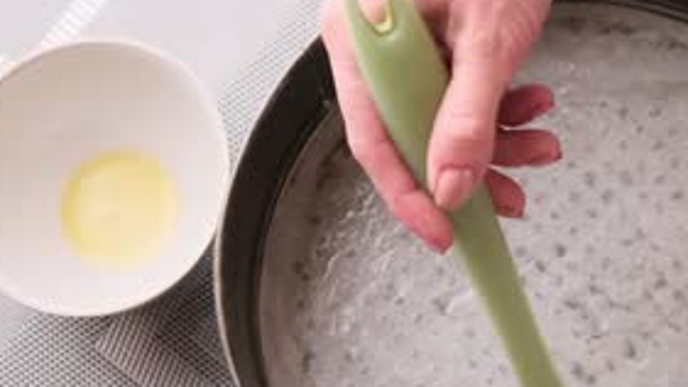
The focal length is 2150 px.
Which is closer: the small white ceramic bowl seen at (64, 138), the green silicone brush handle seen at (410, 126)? The green silicone brush handle, it seems.
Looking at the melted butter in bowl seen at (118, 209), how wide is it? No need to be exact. About 42 mm.
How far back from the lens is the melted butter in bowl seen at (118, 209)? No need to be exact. It's about 782 mm away.
